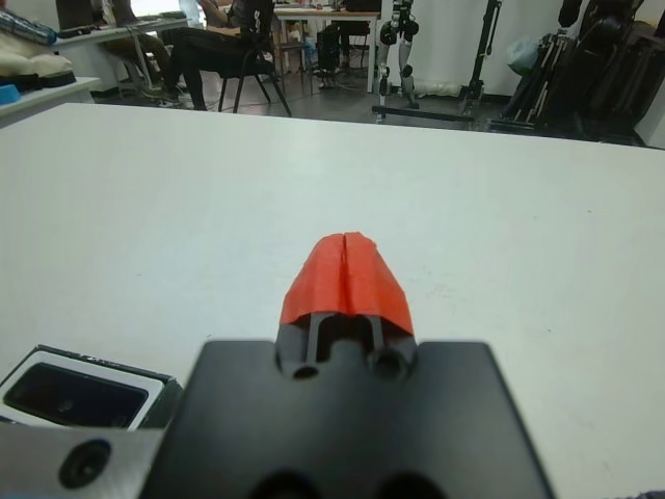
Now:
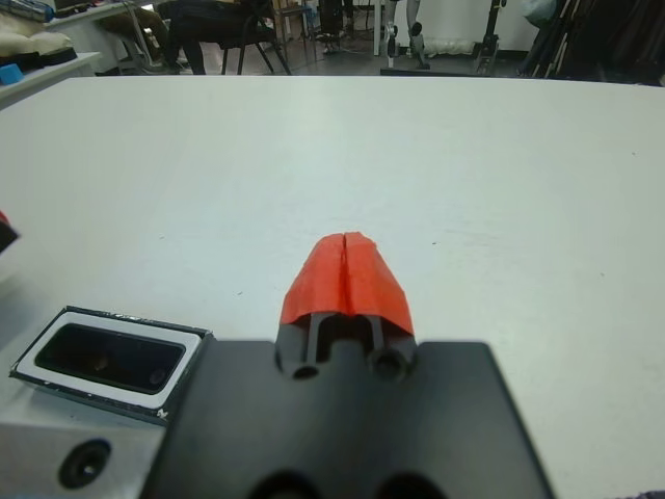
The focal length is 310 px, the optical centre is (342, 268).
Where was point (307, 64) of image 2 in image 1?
[303, 97]
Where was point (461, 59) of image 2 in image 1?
[449, 101]
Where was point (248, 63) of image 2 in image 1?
[246, 93]
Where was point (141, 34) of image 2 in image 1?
[143, 58]
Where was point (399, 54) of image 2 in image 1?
[391, 93]
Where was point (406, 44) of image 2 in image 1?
[398, 84]
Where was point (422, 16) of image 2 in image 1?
[413, 59]
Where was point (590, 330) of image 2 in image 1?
[533, 385]
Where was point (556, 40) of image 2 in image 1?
[537, 87]
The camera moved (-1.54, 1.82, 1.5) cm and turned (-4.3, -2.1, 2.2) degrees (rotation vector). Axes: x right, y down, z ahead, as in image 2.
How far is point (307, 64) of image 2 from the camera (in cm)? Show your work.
Same point in image 1: (303, 97)
Lens distortion: small
With the camera's turn undone = (303, 97) rotated by (4.3, 2.1, -2.2) degrees = (306, 68)
Parallax in y = 68 - 64 = 4 px, too small to triangulate
Depth ≈ 307.1 cm
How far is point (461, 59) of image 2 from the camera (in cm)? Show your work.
Same point in image 1: (449, 101)
Lens distortion: small
With the camera's turn undone = (449, 101) rotated by (4.3, 2.1, -2.2) degrees = (460, 63)
Parallax in y = 63 - 59 = 4 px, too small to triangulate
Depth ≈ 277.0 cm
